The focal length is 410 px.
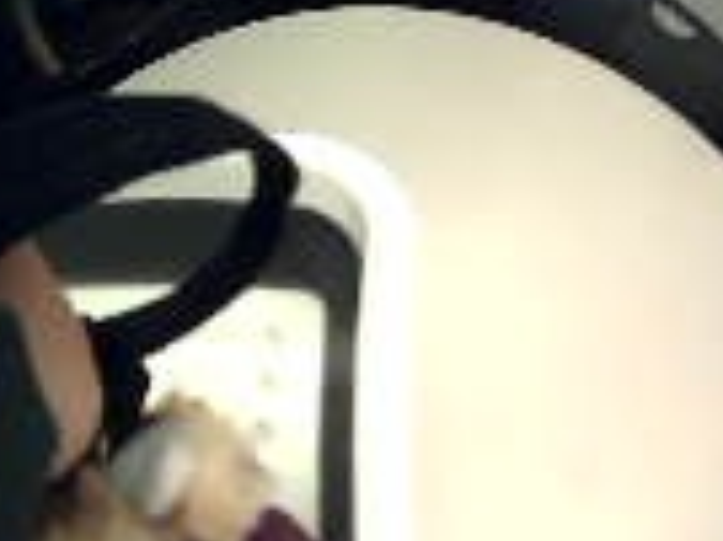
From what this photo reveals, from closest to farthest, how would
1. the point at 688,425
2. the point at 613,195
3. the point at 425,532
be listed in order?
the point at 425,532 → the point at 688,425 → the point at 613,195

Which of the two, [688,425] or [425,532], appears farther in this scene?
[688,425]

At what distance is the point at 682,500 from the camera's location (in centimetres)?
24.5

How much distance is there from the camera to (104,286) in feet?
0.827

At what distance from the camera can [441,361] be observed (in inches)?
10.63

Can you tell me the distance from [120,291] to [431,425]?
0.221m

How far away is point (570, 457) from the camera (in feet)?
0.816

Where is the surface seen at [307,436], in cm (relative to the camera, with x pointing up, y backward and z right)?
(-8.9, -21.2, -3.2)

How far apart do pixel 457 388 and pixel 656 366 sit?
209mm

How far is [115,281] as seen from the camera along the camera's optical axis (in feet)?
0.830

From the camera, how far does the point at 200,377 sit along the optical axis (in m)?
0.222

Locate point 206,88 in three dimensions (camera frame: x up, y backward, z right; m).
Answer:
(0.183, -0.387, -0.153)

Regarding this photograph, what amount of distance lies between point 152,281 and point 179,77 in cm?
25.2

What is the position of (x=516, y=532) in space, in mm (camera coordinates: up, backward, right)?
(-172, -217, 101)

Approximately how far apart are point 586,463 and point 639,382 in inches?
3.97

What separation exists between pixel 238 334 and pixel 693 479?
15.93 inches

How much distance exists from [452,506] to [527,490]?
59mm

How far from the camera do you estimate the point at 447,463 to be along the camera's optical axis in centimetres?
23.5

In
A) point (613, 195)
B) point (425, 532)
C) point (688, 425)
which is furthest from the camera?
point (613, 195)

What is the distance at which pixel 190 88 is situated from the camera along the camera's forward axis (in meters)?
0.387

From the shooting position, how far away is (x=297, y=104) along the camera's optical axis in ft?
1.260

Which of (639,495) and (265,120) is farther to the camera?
(265,120)
